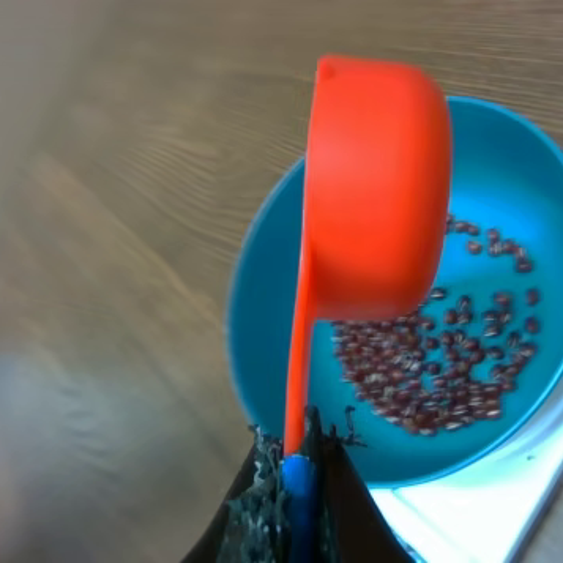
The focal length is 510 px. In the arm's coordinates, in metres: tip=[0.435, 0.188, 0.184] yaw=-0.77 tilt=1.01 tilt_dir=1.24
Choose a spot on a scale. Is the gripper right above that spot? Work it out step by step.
Scale: pixel (462, 516)
Going straight down, the gripper lands at: (531, 496)
Error right in the image ≈ -0.033 m
Error up in the image ≈ -0.008 m
Image right, in the arm's axes = (cos(yaw), sin(yaw)) = (cos(-0.77), sin(-0.77)) = (0.718, -0.696)
Image up, in the arm's axes = (-sin(yaw), cos(yaw)) = (0.696, 0.718)
Move = error right * image right + error up * image up = -0.033 * (0.718, -0.696) + (-0.008) * (0.696, 0.718) = (-0.029, 0.017) m
Goal = tip + move = (0.435, 0.188) + (-0.029, 0.017) = (0.406, 0.205) m
Length of the move = sqrt((-0.029)^2 + 0.017^2) = 0.034 m
Lined up (within 0.02 m)? 0.034 >= 0.02, so no
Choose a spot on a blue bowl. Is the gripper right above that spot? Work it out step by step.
Blue bowl: pixel (518, 191)
Going straight down, the gripper lands at: (531, 496)
Error right in the image ≈ 0.025 m (measured in the arm's xy plane; from this camera angle, the point appears left of the landing spot)
Error up in the image ≈ 0.126 m
Image right, in the arm's axes = (cos(yaw), sin(yaw)) = (cos(-0.77), sin(-0.77)) = (0.718, -0.696)
Image up, in the arm's axes = (-sin(yaw), cos(yaw)) = (0.696, 0.718)
Move = error right * image right + error up * image up = 0.025 * (0.718, -0.696) + 0.126 * (0.696, 0.718) = (0.106, 0.073) m
Goal = tip + move = (0.435, 0.188) + (0.106, 0.073) = (0.541, 0.261) m
Length of the move = sqrt(0.106^2 + 0.073^2) = 0.129 m
Lined up (within 0.02 m)? 0.129 >= 0.02, so no
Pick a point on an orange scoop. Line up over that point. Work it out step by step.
Orange scoop: pixel (377, 147)
Going straight down, the gripper lands at: (531, 496)
Error right in the image ≈ 0.022 m (measured in the arm's xy plane; from this camera angle, the point appears left of the landing spot)
Error up in the image ≈ 0.056 m
Image right, in the arm's axes = (cos(yaw), sin(yaw)) = (cos(-0.77), sin(-0.77)) = (0.718, -0.696)
Image up, in the arm's axes = (-sin(yaw), cos(yaw)) = (0.696, 0.718)
Move = error right * image right + error up * image up = 0.022 * (0.718, -0.696) + 0.056 * (0.696, 0.718) = (0.055, 0.025) m
Goal = tip + move = (0.435, 0.188) + (0.055, 0.025) = (0.490, 0.213) m
Length of the move = sqrt(0.055^2 + 0.025^2) = 0.060 m
Lined up already (within 0.02 m)? 0.060 >= 0.02, so no
